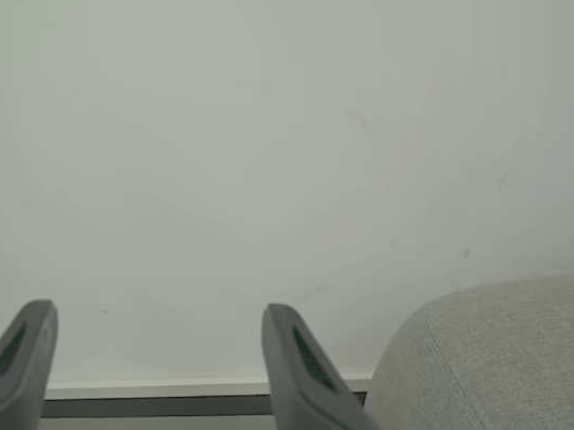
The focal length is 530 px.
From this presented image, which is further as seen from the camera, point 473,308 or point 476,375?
point 473,308

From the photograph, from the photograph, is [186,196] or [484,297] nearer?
[484,297]

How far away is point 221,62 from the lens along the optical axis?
0.60m

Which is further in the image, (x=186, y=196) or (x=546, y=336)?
(x=186, y=196)

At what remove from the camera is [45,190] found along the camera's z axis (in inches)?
25.02

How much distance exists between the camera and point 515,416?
0.33 meters

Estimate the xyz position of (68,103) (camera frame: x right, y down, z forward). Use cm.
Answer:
(-25.8, -13.5, 60.1)

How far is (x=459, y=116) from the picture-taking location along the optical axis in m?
0.65

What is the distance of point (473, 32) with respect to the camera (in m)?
0.62

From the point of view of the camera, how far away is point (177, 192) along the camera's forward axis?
2.139 ft

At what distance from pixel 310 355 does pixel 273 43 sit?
0.55 metres

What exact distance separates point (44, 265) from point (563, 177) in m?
0.65

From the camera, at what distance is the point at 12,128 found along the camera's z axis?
1.984ft

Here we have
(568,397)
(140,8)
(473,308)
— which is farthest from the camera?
(140,8)

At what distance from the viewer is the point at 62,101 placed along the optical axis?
600 mm

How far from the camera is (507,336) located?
15.79 inches

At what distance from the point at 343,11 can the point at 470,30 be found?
0.13 meters

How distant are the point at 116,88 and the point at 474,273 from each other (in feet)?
1.63

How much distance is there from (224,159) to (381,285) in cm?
26.5

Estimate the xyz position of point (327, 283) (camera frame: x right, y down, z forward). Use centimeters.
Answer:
(5.0, 9.2, 71.7)

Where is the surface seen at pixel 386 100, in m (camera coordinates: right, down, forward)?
(0.103, -0.124, 0.636)

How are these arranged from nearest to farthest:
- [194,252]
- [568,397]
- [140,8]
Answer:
[568,397] → [140,8] → [194,252]

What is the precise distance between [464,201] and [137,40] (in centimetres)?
42.4
